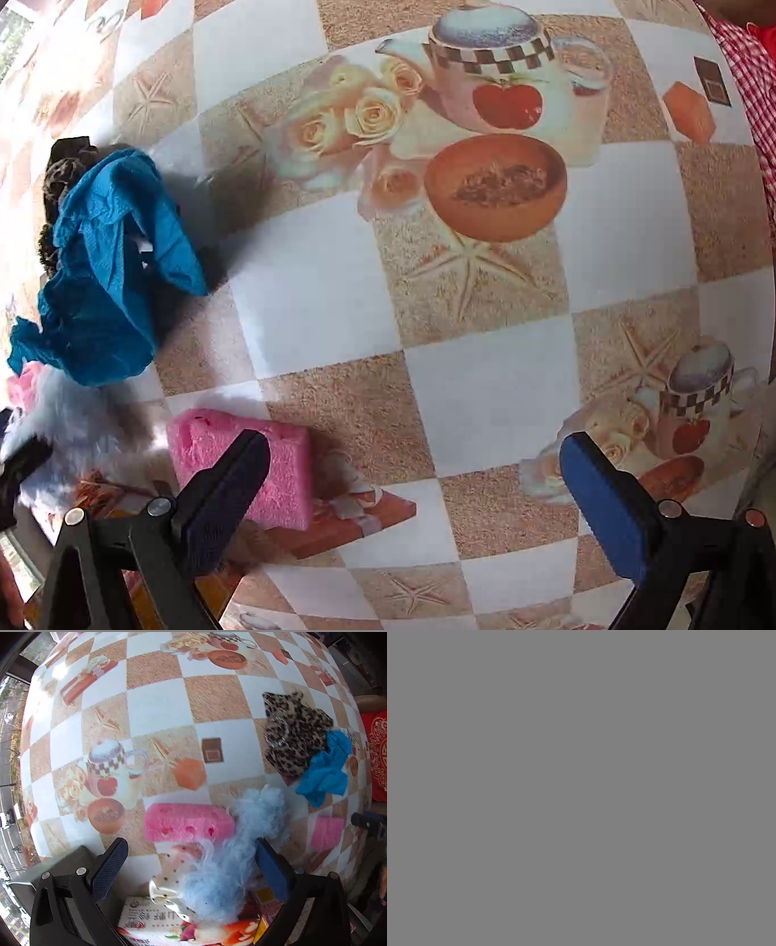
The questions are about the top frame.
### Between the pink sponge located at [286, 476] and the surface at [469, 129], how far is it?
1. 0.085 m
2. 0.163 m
2

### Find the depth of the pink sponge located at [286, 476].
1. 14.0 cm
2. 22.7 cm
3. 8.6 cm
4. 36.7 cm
1

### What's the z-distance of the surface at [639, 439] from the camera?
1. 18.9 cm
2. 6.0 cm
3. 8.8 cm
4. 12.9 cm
4

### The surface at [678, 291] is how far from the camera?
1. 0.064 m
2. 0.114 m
2

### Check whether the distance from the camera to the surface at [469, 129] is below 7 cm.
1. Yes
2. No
2

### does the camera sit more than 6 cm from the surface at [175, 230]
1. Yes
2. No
1

